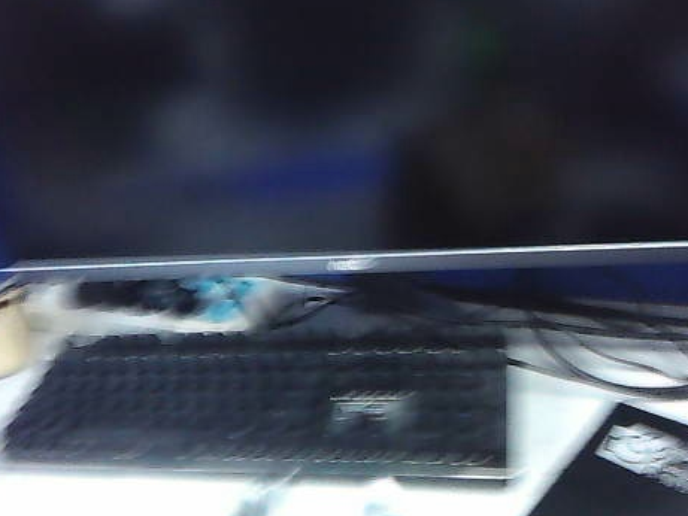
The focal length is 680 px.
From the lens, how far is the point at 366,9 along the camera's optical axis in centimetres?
40.4

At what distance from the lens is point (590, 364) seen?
576 millimetres

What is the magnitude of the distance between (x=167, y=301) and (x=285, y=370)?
7.22 inches

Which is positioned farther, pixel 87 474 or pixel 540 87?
pixel 87 474

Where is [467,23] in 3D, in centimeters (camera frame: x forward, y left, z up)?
(39.6, -7.3, 13.9)

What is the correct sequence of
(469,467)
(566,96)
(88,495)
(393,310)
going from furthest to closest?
(393,310) → (88,495) → (469,467) → (566,96)

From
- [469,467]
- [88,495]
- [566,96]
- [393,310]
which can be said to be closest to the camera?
[566,96]

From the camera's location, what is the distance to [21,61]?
474 mm

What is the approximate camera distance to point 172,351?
2.035ft

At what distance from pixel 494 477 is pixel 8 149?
1.401 feet

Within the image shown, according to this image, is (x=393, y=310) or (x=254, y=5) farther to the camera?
(x=393, y=310)

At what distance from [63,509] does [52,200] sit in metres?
0.242

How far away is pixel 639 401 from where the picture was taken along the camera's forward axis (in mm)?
533

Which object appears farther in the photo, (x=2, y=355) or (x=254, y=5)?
(x=2, y=355)

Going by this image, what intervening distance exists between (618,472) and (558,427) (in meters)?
0.057

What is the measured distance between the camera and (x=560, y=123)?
41.8cm

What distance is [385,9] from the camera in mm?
401

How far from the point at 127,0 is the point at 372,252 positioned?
0.234m

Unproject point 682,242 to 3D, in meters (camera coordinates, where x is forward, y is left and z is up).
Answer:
(0.445, -0.226, 0.010)

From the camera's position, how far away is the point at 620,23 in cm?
37.9

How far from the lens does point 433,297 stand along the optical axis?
0.657 metres

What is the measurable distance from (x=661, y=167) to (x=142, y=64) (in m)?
0.343

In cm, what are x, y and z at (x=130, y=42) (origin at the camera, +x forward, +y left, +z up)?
(44.8, 13.9, 14.1)
